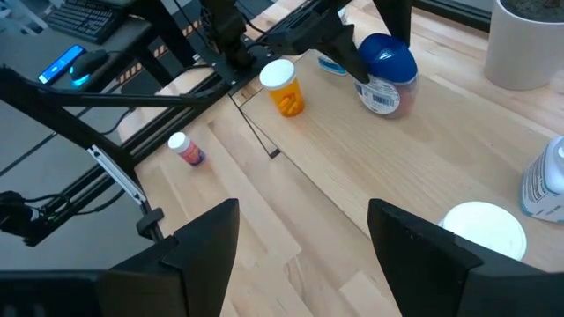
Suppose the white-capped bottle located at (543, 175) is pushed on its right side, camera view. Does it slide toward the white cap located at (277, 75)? yes
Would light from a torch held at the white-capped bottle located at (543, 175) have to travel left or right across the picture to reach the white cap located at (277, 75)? left
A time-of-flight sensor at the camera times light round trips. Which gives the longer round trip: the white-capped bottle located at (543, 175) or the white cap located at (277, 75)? the white cap
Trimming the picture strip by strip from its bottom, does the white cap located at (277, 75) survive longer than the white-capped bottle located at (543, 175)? yes
